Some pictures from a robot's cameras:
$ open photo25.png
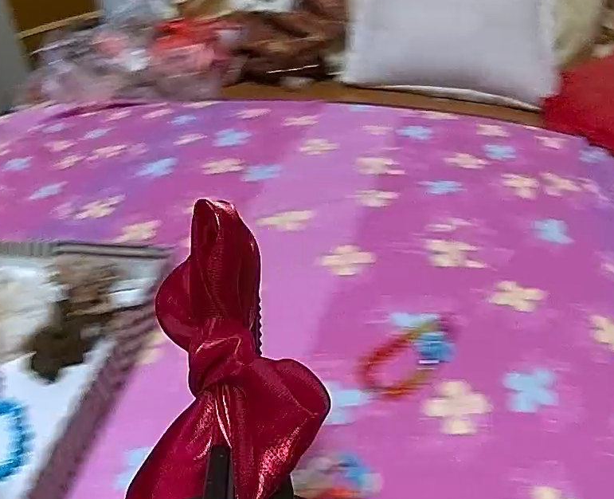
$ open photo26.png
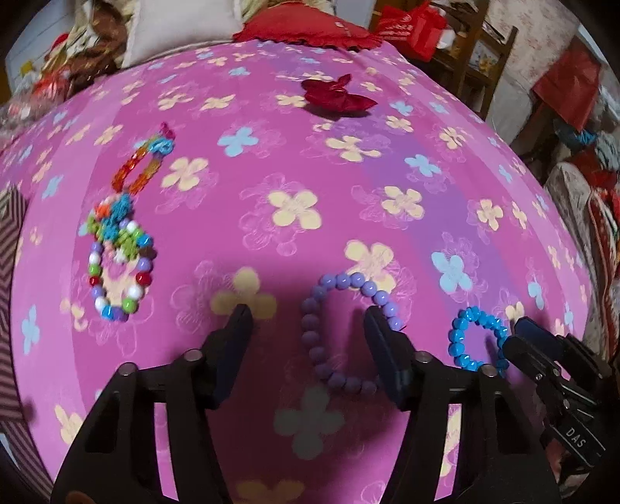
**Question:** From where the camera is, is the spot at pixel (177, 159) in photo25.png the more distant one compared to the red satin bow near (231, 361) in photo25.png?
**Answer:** yes

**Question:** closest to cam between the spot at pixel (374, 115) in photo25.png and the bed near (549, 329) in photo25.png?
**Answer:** bed near (549, 329) in photo25.png

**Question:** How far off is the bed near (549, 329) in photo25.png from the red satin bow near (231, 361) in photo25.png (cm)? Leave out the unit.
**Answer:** 31

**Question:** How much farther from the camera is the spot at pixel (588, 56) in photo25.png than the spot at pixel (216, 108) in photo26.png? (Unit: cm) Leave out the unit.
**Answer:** 62

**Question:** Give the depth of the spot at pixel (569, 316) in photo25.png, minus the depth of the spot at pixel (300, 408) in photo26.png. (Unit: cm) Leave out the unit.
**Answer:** 25

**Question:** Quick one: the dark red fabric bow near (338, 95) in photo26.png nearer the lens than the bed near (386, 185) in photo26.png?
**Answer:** no

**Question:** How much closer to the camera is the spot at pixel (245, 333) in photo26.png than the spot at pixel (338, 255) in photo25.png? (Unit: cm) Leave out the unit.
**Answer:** 32

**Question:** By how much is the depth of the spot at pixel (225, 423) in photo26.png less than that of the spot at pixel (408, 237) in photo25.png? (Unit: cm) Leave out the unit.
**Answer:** 35

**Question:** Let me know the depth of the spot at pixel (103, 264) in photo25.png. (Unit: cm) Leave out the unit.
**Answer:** 40

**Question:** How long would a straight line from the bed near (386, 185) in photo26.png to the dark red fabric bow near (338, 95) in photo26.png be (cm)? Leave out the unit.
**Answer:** 13

